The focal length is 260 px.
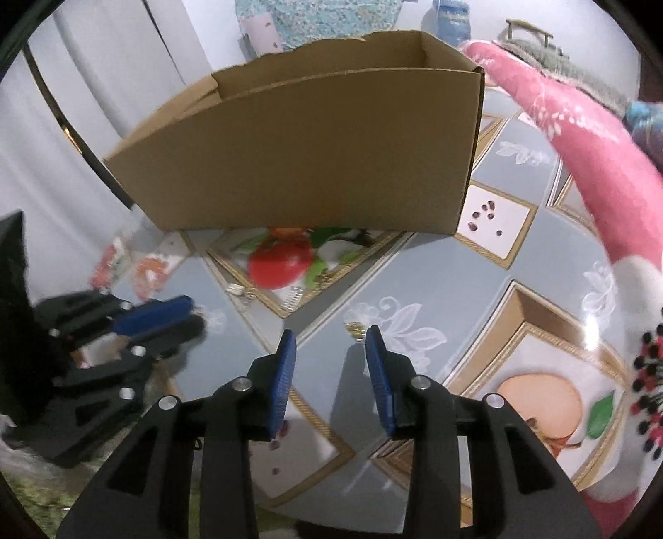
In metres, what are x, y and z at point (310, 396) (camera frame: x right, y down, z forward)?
(-0.009, 0.067, 0.129)

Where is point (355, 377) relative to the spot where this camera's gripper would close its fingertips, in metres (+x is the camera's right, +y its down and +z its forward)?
(0.014, 0.019, 0.001)

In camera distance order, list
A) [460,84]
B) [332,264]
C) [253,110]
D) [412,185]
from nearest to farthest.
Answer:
1. [460,84]
2. [253,110]
3. [412,185]
4. [332,264]

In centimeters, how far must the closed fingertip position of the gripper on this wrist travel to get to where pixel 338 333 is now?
1.7

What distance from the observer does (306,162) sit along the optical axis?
13.3 cm

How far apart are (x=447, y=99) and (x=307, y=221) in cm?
12.9

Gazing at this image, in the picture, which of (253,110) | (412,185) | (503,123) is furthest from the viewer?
(503,123)

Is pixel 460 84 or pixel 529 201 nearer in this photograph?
pixel 460 84

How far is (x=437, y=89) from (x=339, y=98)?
0.04 m

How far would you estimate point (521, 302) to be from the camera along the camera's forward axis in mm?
121

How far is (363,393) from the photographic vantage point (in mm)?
124

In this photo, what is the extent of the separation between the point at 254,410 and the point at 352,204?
5.15 inches

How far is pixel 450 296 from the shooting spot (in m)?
0.14

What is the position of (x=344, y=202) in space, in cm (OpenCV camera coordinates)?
(1.0, -4.6, 15.9)

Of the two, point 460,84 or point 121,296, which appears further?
point 121,296

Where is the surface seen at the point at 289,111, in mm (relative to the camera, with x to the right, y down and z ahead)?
(-18, -79, 104)

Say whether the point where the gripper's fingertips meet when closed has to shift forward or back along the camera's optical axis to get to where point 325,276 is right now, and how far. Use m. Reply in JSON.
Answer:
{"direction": "forward", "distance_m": 0.039}

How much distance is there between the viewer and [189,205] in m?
0.19

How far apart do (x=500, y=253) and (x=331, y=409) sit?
0.14 meters

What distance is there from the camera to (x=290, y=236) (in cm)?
19.4

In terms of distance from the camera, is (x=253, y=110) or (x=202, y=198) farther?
(x=202, y=198)

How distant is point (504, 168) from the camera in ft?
0.57

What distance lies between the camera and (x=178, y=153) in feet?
0.45

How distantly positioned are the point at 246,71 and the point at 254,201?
243 mm

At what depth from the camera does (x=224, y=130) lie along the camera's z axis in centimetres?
11.8

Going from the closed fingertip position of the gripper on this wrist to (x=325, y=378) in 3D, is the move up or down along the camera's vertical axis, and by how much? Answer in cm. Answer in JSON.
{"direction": "down", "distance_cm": 2.1}

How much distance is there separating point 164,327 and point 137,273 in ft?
0.49
